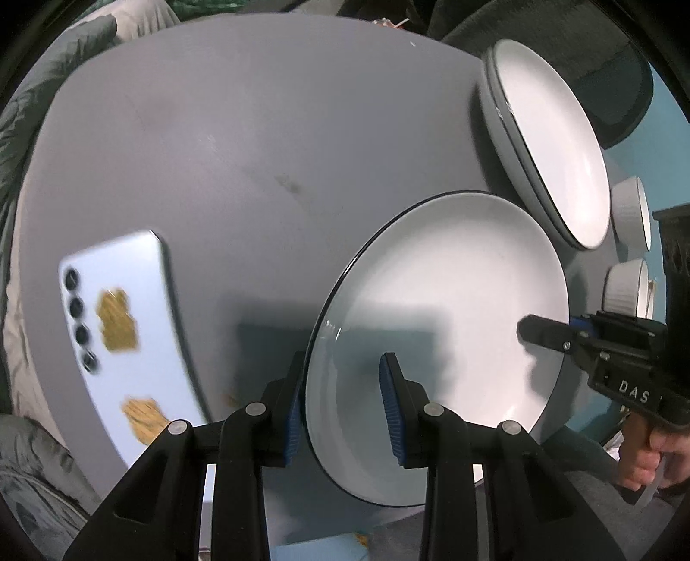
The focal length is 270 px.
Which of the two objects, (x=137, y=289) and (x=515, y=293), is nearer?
(x=137, y=289)

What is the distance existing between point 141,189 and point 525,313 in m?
0.23

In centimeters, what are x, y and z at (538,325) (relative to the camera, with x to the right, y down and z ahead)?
(11.9, 2.1, 12.8)

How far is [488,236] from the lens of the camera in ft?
0.40

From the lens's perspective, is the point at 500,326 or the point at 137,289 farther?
the point at 500,326

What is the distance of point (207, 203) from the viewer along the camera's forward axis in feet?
0.33

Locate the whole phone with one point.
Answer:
(116, 327)

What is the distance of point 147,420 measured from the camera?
0.09 m

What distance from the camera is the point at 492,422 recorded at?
144mm

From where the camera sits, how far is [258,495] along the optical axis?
0.05 metres

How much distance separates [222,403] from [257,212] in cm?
8.9

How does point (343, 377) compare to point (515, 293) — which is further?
point (515, 293)

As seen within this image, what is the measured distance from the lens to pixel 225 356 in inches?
4.25

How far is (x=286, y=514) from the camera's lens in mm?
122

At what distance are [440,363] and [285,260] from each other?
9.6cm

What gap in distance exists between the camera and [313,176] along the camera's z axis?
112mm

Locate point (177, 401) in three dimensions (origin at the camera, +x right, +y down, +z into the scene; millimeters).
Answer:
(-78, 52, 98)

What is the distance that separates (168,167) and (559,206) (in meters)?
0.26

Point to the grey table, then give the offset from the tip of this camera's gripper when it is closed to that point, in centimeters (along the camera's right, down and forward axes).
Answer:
[258,150], offset (-3.8, -9.8, -2.7)
